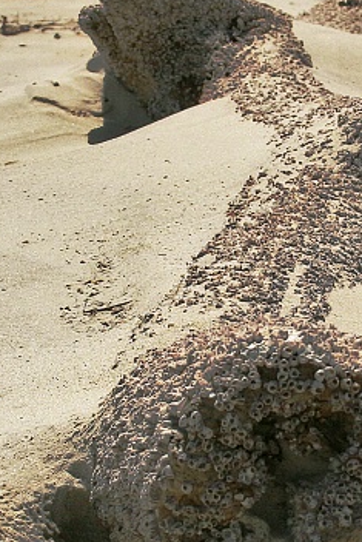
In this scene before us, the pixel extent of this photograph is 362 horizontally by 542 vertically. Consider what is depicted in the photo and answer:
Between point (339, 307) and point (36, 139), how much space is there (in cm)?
258

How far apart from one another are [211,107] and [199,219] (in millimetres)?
1205

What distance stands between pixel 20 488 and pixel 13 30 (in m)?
5.52

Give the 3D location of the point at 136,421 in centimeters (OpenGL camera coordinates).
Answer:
(-9, -32, -266)

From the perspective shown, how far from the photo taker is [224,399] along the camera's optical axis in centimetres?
247

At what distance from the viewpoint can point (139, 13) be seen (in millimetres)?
5758

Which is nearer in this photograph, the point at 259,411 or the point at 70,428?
the point at 259,411

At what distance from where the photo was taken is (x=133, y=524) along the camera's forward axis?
261 centimetres

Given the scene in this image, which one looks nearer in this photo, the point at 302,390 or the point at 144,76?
the point at 302,390

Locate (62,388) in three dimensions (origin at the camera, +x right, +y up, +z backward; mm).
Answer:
(-305, -304, -3265)

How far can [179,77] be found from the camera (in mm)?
5800

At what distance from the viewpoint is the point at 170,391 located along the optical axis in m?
2.60

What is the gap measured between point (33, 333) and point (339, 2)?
14.2 ft

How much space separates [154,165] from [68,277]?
32.6 inches

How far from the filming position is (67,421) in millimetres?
3009

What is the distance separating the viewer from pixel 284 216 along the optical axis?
12.3ft

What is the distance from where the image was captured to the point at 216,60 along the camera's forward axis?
18.5ft

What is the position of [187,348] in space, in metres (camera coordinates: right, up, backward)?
(0.01, -0.17, -2.70)

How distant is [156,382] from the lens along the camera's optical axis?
8.82 ft

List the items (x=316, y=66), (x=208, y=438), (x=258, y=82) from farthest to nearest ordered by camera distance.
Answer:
(x=316, y=66) > (x=258, y=82) > (x=208, y=438)

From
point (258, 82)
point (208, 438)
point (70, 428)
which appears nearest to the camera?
point (208, 438)

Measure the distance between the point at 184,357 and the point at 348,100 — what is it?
220 cm
